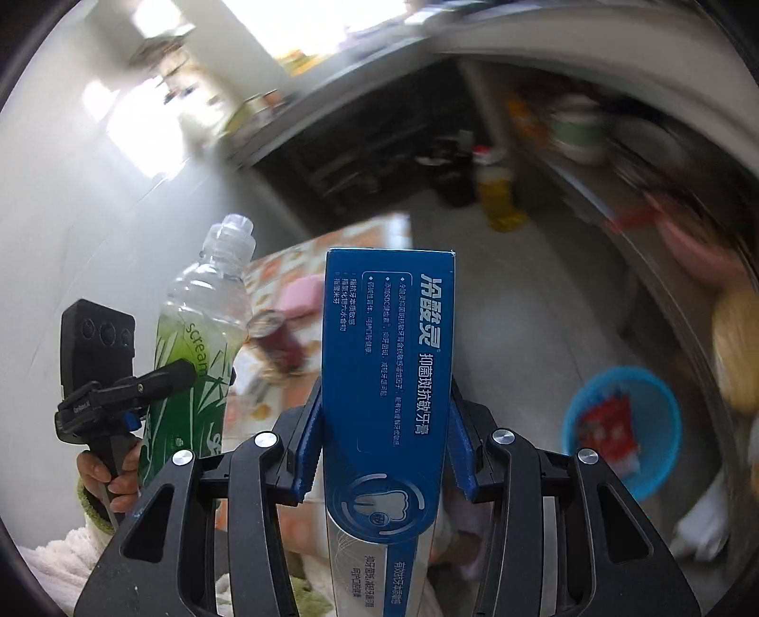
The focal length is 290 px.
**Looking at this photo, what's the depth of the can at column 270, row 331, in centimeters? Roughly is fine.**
About 41 cm.

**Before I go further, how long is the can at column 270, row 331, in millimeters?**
About 108 mm.

